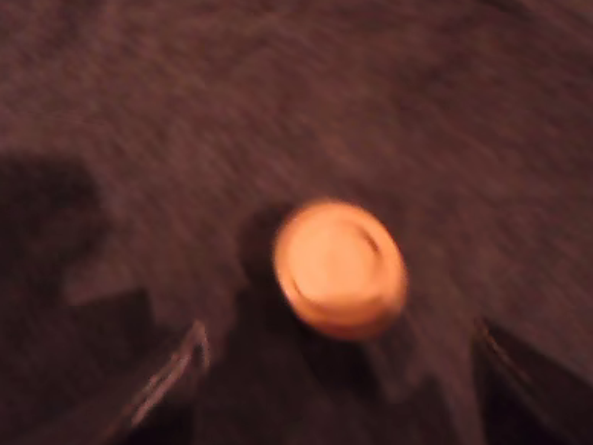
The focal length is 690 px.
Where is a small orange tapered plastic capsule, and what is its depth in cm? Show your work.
Position in the image: (340, 265)
Edges: (291, 306), (390, 235)
Span in the image = sqrt((390 - 291)^2 + (306 - 235)^2) = 122 px
Real span ≈ 3.0 cm
Depth = focal length * real span / span in the image = 690 * 3.0 / 122 = 17.0 cm
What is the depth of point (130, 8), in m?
0.243
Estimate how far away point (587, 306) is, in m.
0.202
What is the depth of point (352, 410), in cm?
17.7
